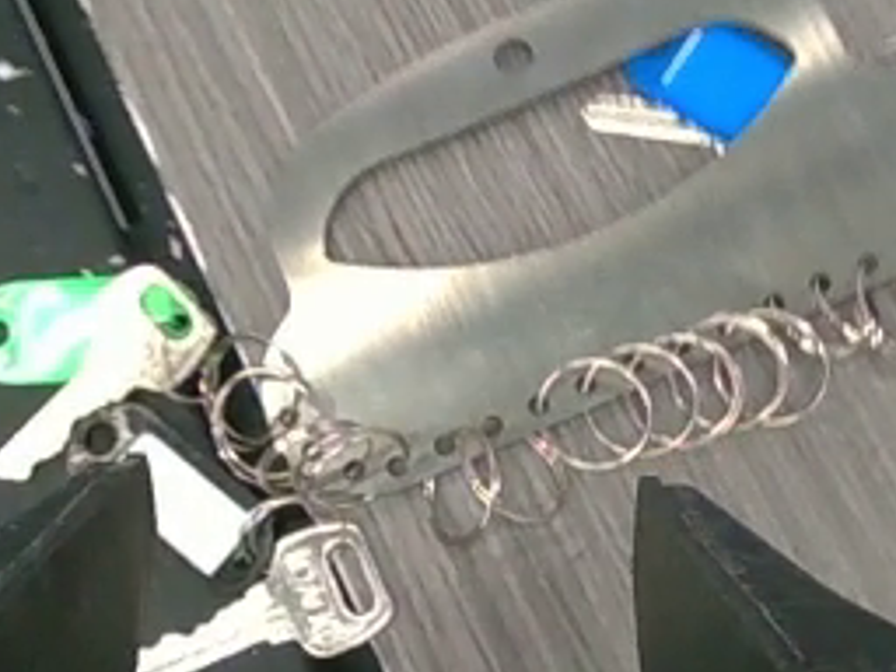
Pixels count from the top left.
Question: Suppose a robot must pull the blue key near x=722, y=71, not push it, so it lines up with the image centre. Which side of the blue key near x=722, y=71 should the gripper hold, left or right?
Answer: Left

Question: Someone faces the lens and wants the bare silver key near x=323, y=596. Starting from the blue key near x=722, y=71, which way should they reach, their left or right?
Answer: Right

